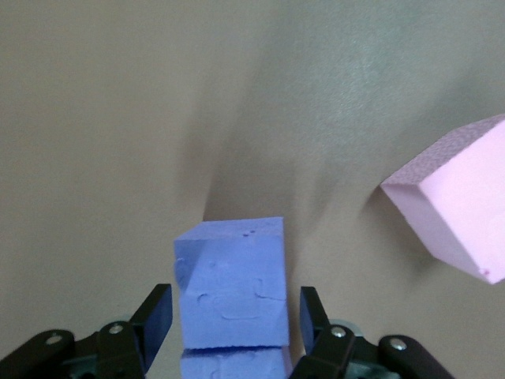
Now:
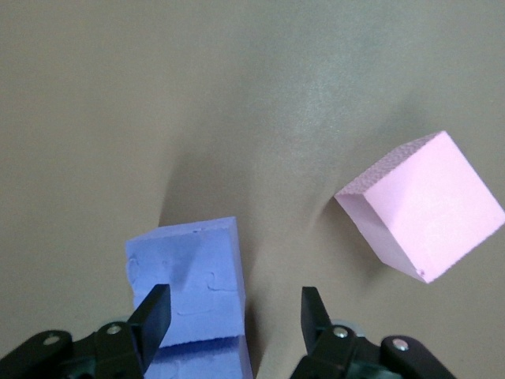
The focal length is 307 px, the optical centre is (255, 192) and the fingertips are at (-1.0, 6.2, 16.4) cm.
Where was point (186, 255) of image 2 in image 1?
[234, 259]
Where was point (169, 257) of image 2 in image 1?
[217, 259]
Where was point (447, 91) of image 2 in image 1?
out of view
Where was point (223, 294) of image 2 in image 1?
[270, 303]
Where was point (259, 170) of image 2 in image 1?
[299, 158]
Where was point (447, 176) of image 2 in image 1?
out of view
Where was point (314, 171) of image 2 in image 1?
[358, 158]
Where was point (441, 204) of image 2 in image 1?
out of view
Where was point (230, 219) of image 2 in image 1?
[279, 220]
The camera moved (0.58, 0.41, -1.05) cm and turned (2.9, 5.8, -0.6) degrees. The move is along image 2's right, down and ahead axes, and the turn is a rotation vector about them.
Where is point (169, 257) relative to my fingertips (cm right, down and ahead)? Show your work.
In image 1: (217, 259)
Lens distortion: too large to triangulate
Depth by eye ≈ 16.9 cm
Right of the camera = (x − centre x) × depth ÷ focal length = (169 − 255) × 16.9 ÷ 307 = -4.7 cm
Down from the camera = (y − centre y) × depth ÷ focal length = (257 − 192) × 16.9 ÷ 307 = 3.6 cm
Offset = (right, down, depth) − fingertips = (-4.7, 3.6, 16.9) − (-1.0, 6.2, 16.4) = (-3.7, -2.6, 0.5) cm
Would the fingertips close on that exact spot? no
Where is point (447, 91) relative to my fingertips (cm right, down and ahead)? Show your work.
In image 1: out of view, so can't triangulate
Depth by eye ≈ 23.0 cm
Right of the camera ≈ 14.6 cm
Down from the camera ≈ -7.6 cm
Offset = (right, down, depth) − fingertips = (14.6, -7.6, 23.0) − (-1.0, 6.2, 16.4) = (15.6, -13.8, 6.6) cm
Would the fingertips close on that exact spot? no
